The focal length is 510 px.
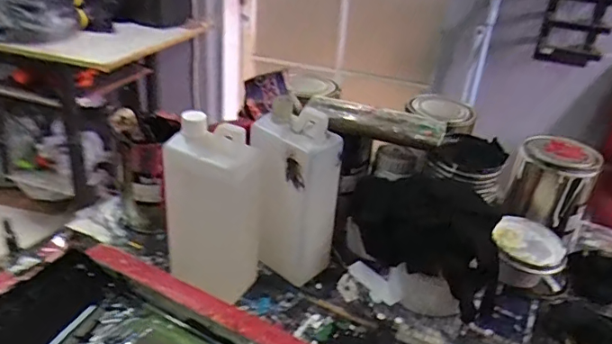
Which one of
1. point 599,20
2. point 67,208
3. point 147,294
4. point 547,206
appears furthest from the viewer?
point 67,208

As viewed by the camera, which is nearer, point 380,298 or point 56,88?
point 380,298

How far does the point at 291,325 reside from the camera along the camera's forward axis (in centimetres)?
59.9

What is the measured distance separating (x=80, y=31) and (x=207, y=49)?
0.585m

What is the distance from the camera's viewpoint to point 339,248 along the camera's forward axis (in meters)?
0.700

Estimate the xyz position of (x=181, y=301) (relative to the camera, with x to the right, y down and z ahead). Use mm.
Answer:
(-143, 148, 584)

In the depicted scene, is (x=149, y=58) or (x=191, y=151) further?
(x=149, y=58)

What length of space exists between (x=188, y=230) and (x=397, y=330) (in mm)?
271

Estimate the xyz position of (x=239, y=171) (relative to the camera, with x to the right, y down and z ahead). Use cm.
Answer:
(-7.0, 0.0, 53.8)

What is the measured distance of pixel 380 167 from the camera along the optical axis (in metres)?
0.762

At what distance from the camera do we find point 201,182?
0.555 metres

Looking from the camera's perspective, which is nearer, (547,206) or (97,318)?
(97,318)

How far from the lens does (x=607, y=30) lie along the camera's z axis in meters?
1.759

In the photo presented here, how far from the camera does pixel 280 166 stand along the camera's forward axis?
57.6cm

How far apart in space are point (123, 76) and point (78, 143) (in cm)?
42.6

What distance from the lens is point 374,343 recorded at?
584mm

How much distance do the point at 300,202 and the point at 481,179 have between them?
0.260 m

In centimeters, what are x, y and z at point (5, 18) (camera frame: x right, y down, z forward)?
(-96.2, -49.2, 163.2)

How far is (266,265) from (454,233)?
0.793 ft

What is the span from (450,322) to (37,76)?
1.648 metres

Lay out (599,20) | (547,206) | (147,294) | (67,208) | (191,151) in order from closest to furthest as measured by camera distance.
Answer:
(191,151) < (147,294) < (547,206) < (599,20) < (67,208)

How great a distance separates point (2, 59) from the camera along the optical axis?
1753 mm

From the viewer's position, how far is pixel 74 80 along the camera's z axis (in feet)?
5.579
